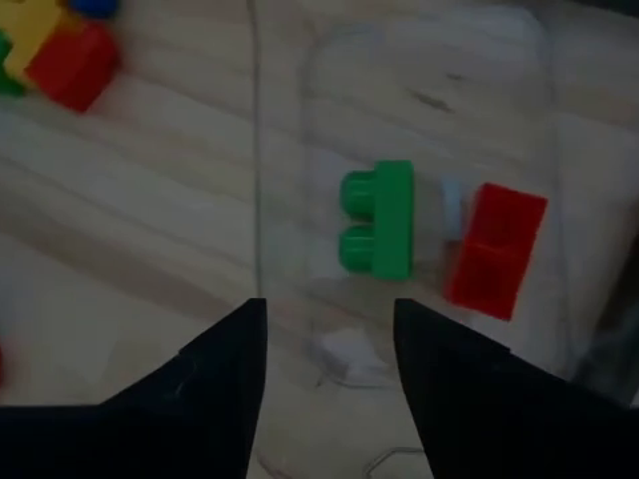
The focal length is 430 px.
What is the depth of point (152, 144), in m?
0.305
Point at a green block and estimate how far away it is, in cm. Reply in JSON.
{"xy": [380, 218], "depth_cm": 23.8}
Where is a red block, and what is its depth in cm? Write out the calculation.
Location: (495, 250)
Edges: (476, 310), (514, 190)
Apparent size = sqrt((514 - 476)^2 + (310 - 190)^2) = 126 px
Actual size ≈ 6.4 cm
Distance from the camera = focal length * actual size / apparent size = 430 * 6.4 / 126 = 21.8 cm
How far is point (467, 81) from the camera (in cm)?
26.5
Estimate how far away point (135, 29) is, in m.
0.313
